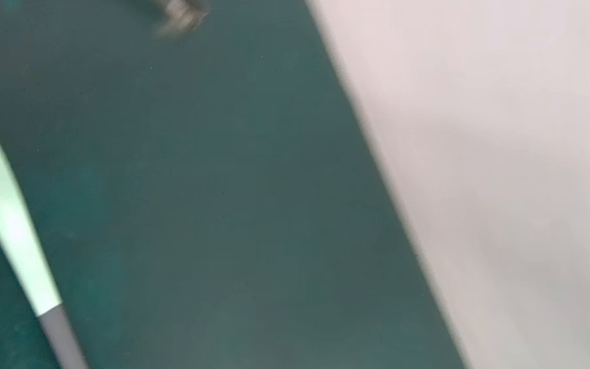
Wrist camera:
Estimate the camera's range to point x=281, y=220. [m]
0.346 m.
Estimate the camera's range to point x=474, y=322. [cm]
49.5 cm.
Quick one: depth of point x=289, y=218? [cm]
35.4 cm.
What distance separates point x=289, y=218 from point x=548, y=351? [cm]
27.8 cm.
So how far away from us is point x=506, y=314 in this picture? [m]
0.473 m.
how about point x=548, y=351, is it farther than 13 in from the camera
Yes.
